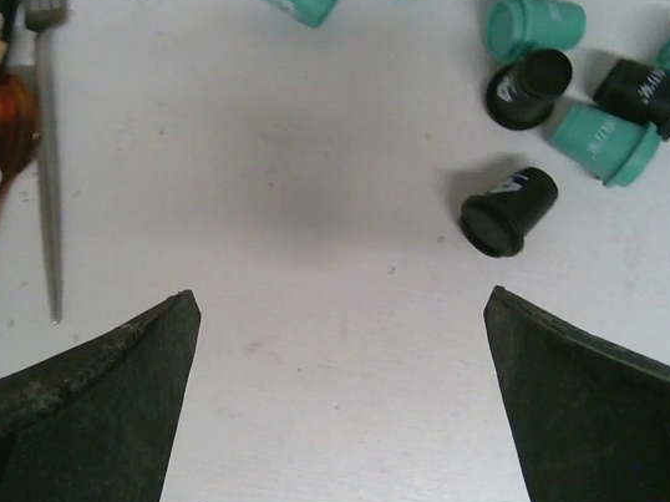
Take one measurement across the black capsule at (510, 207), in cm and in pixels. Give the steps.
Real size: about 5.0 cm
Edges: (473, 245), (545, 173)
Apparent size = sqrt((545 - 473)^2 + (245 - 173)^2) = 102 px
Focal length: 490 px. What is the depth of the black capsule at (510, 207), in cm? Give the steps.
Distance = focal length * real size / apparent size = 490 * 5.0 / 102 = 24.0 cm
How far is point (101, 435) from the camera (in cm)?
8.4
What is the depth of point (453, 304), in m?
0.260
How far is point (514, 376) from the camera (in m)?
0.110
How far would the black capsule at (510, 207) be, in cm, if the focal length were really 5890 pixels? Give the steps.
Distance = focal length * real size / apparent size = 5890 * 5.0 / 102 = 288.7 cm
